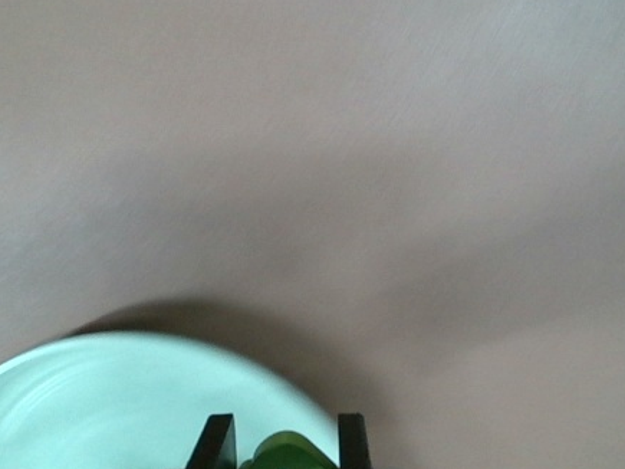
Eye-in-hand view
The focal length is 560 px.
Which lies at the greater depth: the spot at pixel (490,79) or the spot at pixel (403,436)?
Options: the spot at pixel (403,436) | the spot at pixel (490,79)
Answer:
the spot at pixel (403,436)
is the camera less than 10 centimetres away from the spot at pixel (36,310)
Options: No | Yes
Answer:
No
For this image, determine the depth of the spot at pixel (467,94).
Options: 27.5 centimetres | 41.2 centimetres | 18.4 centimetres | 61.6 centimetres
Answer:
18.4 centimetres
does the spot at pixel (125,210) sit further than 40 centimetres away from the lens
Options: No | Yes
Answer:
No
Tell me the distance between the camera and the spot at pixel (56,269).
Options: 22.5 centimetres | 14.9 centimetres | 33.9 centimetres | 51.3 centimetres
Answer:
22.5 centimetres
Can you tell how far the spot at pixel (29,203) is from the camera?
Options: 10.3 centimetres | 21.9 centimetres
Answer:
21.9 centimetres
